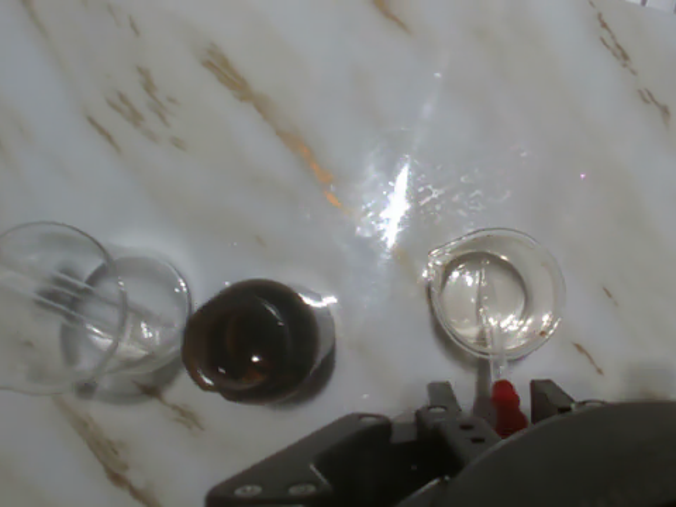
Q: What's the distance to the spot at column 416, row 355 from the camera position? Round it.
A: Roughly 14 inches.
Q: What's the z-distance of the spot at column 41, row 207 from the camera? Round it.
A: Roughly 15 inches.
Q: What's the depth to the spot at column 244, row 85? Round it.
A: Roughly 14 inches.
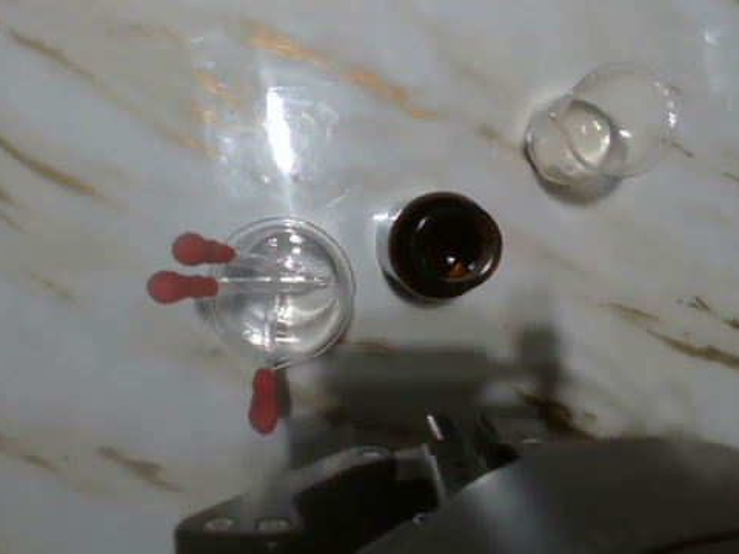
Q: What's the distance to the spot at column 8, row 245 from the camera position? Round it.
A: Roughly 16 inches.
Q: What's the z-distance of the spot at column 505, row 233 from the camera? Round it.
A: Roughly 17 inches.
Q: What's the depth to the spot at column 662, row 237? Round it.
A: Roughly 17 inches.
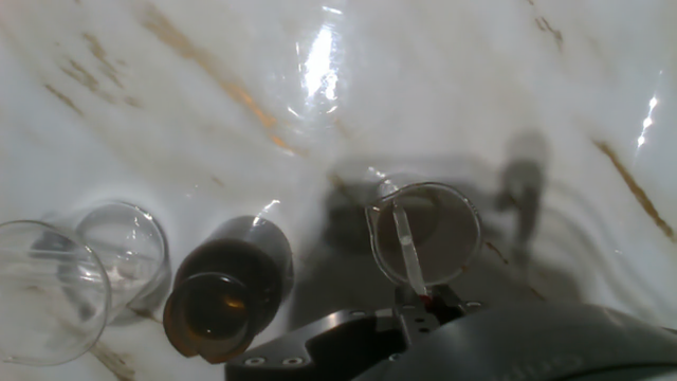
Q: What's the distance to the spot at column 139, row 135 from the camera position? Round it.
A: Roughly 12 inches.
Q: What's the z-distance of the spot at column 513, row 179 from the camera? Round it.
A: Roughly 13 inches.
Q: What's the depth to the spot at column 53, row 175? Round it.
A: Roughly 12 inches.
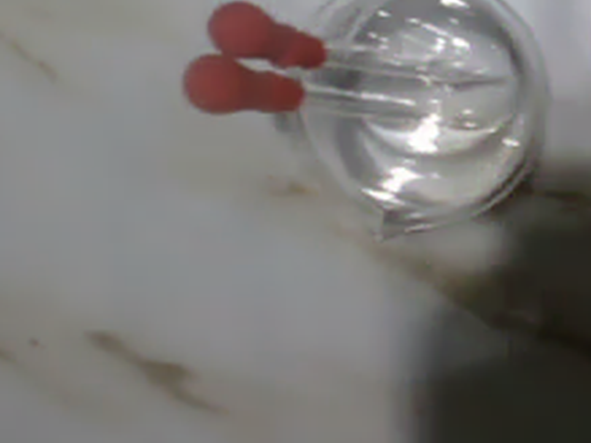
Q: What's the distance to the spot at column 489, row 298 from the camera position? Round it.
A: Roughly 17 inches.
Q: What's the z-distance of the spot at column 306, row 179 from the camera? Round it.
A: Roughly 17 inches.
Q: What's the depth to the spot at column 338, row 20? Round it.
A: Roughly 16 inches.
